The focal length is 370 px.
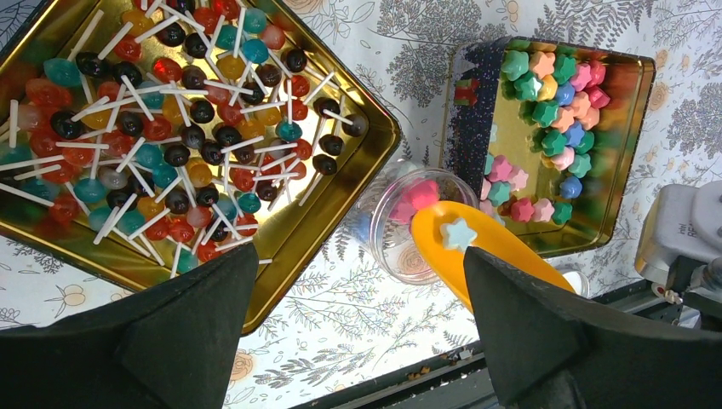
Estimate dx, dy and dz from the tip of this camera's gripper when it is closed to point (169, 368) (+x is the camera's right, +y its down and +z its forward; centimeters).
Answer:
(-4.3, 1.9, -6.5)

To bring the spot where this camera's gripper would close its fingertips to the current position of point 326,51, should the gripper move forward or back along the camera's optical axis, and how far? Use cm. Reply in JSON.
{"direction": "forward", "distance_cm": 5.0}

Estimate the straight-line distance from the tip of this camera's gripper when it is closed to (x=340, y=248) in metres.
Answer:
0.151

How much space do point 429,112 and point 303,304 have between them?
186 mm

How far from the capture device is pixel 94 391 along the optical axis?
0.204ft

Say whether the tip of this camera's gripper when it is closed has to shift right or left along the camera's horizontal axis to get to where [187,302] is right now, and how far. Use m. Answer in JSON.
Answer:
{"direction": "left", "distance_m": 0.042}

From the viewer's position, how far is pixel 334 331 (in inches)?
12.60

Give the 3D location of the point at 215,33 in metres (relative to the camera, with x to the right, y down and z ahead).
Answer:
(-0.082, -0.097, 0.202)

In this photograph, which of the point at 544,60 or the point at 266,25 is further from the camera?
the point at 544,60

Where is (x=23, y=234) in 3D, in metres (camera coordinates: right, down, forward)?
(-0.160, 0.012, 0.171)

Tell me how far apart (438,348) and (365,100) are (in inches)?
10.57

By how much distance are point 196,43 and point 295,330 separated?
22.1 cm

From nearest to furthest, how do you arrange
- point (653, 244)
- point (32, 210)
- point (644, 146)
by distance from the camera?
point (653, 244)
point (32, 210)
point (644, 146)

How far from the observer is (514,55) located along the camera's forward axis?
0.293m

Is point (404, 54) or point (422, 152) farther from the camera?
point (422, 152)

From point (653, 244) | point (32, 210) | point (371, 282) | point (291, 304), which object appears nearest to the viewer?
point (653, 244)

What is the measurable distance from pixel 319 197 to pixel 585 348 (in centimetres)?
22.0

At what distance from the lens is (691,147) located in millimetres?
454

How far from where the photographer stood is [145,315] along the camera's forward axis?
78 millimetres

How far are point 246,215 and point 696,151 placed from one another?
54.9 cm

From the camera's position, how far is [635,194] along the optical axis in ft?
1.430

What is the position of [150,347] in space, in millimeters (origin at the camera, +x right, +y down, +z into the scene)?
(-45, 29, 76)

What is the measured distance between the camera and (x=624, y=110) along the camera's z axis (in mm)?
331

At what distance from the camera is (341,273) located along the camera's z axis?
305mm

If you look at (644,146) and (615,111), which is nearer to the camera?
(615,111)

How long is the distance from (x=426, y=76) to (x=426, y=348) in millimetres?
260

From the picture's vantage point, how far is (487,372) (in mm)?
420
